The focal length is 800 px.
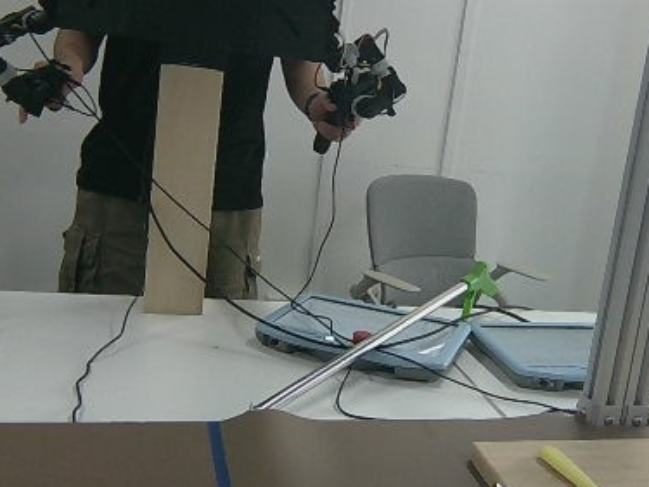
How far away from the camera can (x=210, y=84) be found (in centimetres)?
124.8

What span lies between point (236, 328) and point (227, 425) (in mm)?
574

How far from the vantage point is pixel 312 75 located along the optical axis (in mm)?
1636

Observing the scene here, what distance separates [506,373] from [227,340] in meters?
0.422

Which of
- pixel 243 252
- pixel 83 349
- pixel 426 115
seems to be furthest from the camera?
pixel 426 115

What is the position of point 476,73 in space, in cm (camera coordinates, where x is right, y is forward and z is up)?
(52.4, 273.4, 58.4)

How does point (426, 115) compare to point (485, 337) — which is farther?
point (426, 115)

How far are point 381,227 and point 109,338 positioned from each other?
1.252m

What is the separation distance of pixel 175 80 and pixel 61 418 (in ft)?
1.778

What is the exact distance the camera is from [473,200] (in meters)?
2.503

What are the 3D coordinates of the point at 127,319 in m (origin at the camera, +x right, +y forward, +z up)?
(-0.307, 1.280, -0.119)

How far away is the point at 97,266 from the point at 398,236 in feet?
3.214

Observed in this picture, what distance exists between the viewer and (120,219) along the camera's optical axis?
163.8 centimetres

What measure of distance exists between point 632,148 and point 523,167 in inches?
85.16

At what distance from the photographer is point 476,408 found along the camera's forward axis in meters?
1.072

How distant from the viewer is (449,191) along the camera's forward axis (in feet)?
8.017

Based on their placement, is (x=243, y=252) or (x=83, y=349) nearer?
(x=83, y=349)

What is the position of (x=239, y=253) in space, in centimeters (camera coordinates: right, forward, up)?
(-18.0, 172.8, -2.2)

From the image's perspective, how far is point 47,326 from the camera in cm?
121.1

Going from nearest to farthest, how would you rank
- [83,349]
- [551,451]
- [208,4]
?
[551,451] < [83,349] < [208,4]

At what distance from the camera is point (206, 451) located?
0.673 meters

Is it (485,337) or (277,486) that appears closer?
(277,486)

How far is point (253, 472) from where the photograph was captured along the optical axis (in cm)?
64.7
